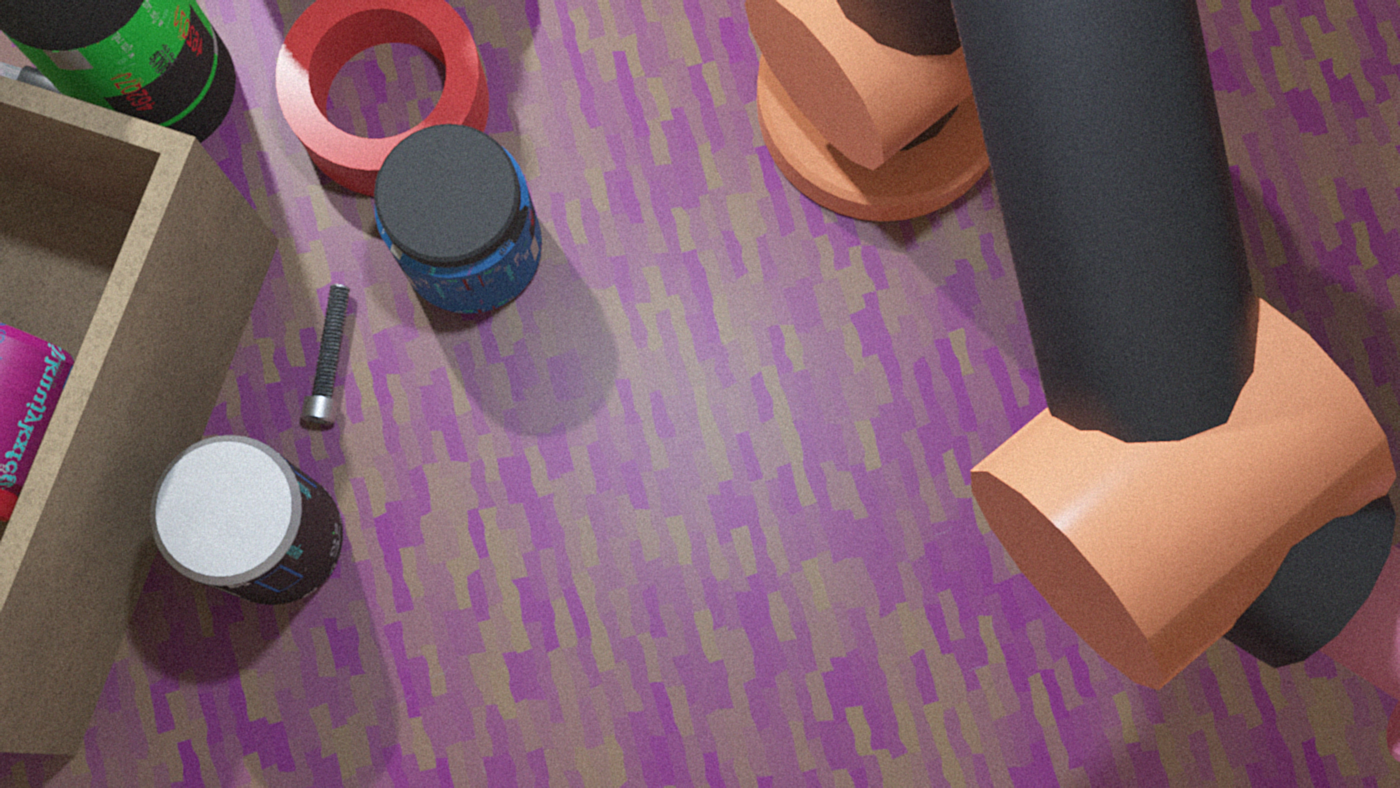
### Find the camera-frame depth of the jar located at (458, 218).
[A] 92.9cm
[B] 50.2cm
[A]

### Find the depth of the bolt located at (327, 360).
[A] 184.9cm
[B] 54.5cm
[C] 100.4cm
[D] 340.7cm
[C]

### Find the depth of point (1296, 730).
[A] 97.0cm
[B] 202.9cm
[A]

